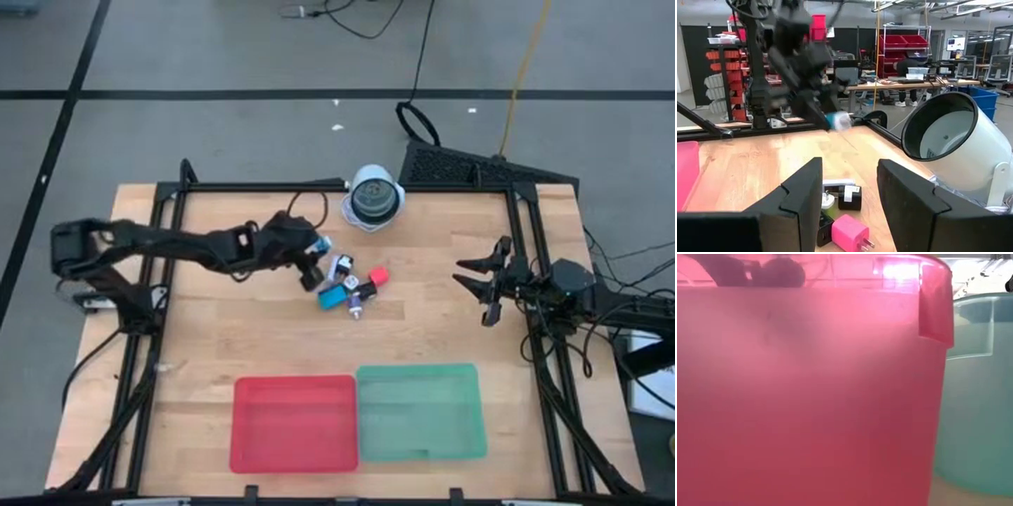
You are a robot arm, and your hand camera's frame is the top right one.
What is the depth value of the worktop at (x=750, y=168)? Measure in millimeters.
504 millimeters

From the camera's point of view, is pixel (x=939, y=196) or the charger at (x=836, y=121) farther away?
the charger at (x=836, y=121)

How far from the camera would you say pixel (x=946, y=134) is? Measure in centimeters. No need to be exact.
38 centimeters

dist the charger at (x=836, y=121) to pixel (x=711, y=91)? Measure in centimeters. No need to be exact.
253 centimeters

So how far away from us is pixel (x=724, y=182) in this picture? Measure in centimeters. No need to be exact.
44 centimeters

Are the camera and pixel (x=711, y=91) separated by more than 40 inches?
yes

